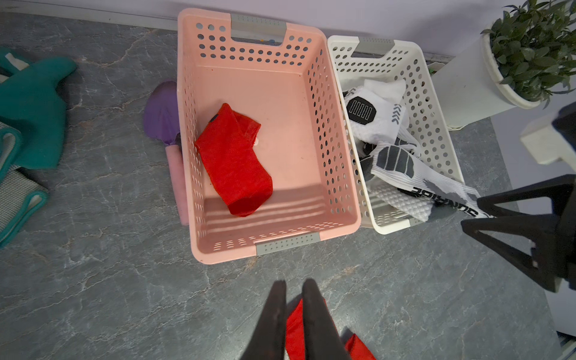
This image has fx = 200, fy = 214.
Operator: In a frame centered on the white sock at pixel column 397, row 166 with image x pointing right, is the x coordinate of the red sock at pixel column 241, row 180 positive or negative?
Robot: negative
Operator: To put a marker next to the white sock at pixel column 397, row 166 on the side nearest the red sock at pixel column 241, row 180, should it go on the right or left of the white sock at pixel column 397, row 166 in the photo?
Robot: left
